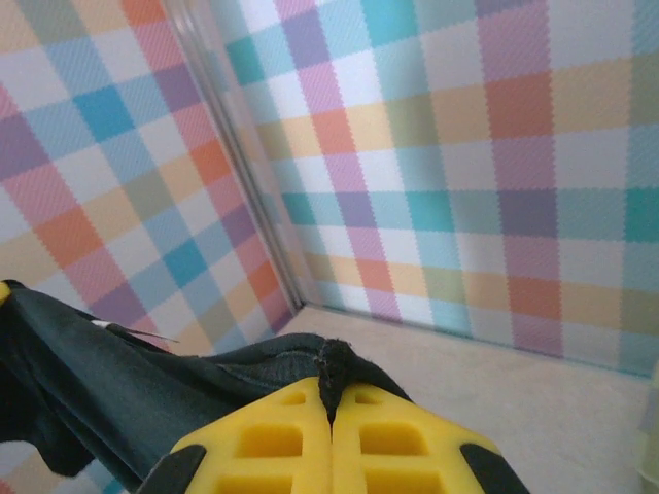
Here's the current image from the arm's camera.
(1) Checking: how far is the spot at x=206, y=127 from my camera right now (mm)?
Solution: 929 mm
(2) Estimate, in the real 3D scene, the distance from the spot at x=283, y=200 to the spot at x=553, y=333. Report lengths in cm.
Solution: 65.6 cm
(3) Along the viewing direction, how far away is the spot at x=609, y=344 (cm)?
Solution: 70.0 cm
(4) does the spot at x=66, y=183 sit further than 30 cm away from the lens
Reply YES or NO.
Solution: YES
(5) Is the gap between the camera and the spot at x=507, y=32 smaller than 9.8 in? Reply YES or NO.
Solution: NO
